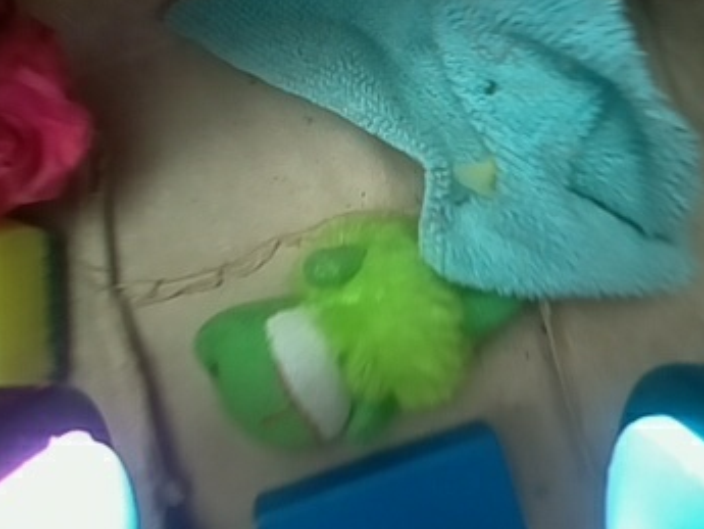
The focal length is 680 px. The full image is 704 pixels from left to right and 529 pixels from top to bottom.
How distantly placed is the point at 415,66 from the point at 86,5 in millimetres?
87

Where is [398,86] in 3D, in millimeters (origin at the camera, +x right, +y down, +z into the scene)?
(11, -41, 153)

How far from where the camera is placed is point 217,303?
6.82 inches

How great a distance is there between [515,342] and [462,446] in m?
0.029

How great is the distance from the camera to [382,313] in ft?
0.479

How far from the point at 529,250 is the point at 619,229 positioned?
2.0 cm

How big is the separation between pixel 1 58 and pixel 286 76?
0.206 ft

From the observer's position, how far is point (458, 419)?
172 millimetres

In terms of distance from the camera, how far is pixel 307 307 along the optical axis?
14.9 cm

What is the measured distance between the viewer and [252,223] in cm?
17.4

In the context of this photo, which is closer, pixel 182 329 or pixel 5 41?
pixel 5 41

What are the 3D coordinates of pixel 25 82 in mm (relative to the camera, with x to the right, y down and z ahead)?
(-65, -35, 128)

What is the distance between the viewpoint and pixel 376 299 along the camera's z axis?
146mm

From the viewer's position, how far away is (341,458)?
172 millimetres

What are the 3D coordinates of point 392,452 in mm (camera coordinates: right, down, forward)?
(10, 46, 170)

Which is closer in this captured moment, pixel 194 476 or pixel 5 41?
pixel 5 41

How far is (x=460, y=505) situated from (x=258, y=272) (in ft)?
0.244

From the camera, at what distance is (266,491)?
0.171 metres

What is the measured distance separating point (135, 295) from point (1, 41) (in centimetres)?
7.0

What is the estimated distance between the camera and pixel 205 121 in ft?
0.572
